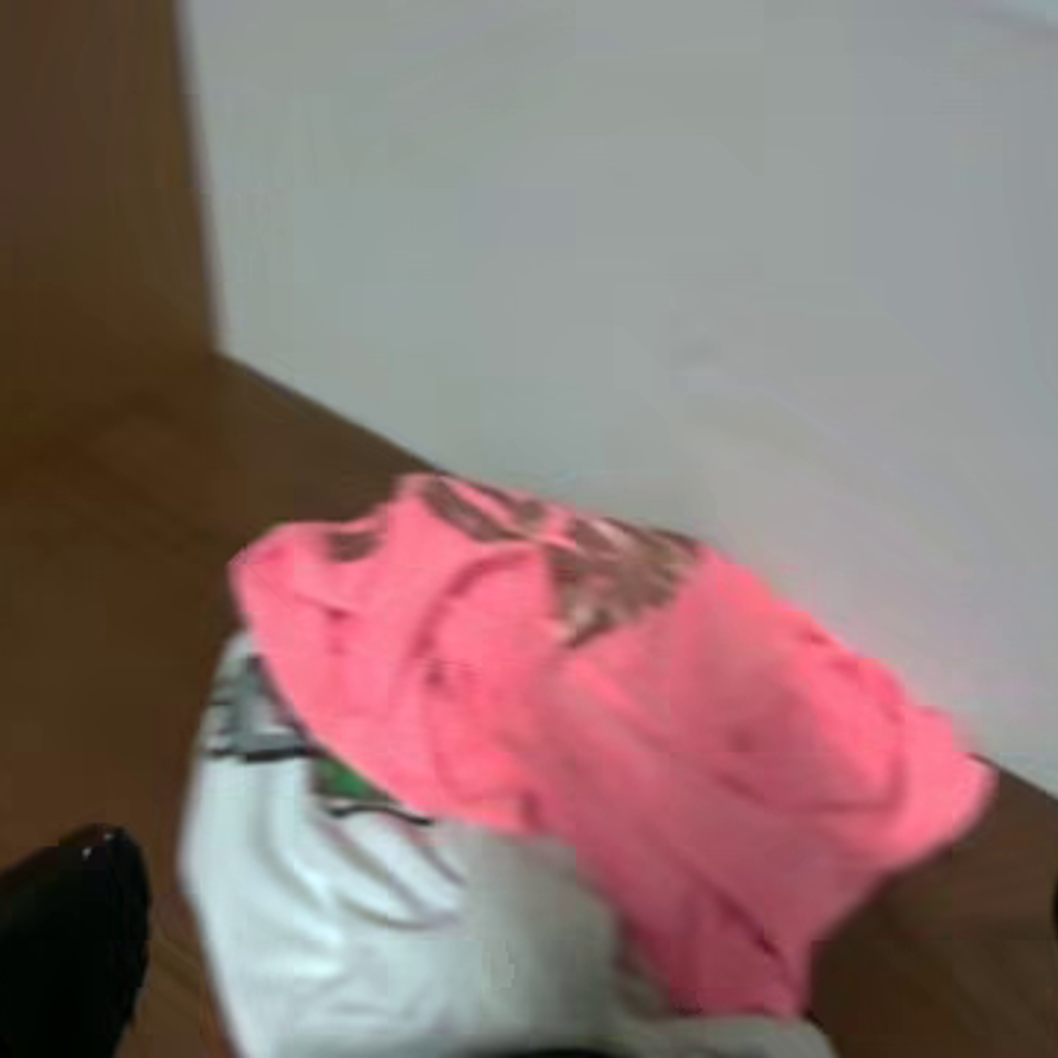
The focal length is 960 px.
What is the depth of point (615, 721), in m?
0.468
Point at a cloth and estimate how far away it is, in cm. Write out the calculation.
Location: (533, 656)
Endpoints: (354, 523), (861, 895)
Size in the image = sqrt((861 - 354)**2 + (895 - 523)**2) = 629 px
True size ~ 31.0 cm
Distance from the camera = focal length * true size / size in the image = 960 * 31.0 / 629 = 47.3 cm
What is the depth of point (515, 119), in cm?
47.6
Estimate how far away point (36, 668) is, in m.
0.479
